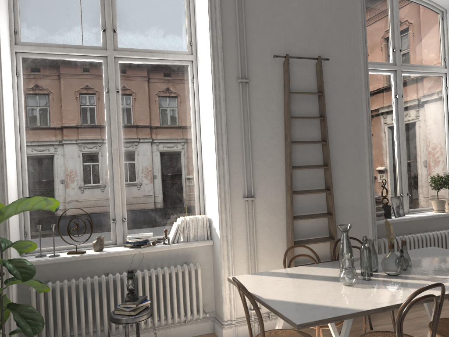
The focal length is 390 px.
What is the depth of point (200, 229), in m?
4.055
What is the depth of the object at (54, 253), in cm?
352.8
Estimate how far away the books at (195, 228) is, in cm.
404.4
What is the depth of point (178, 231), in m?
3.911
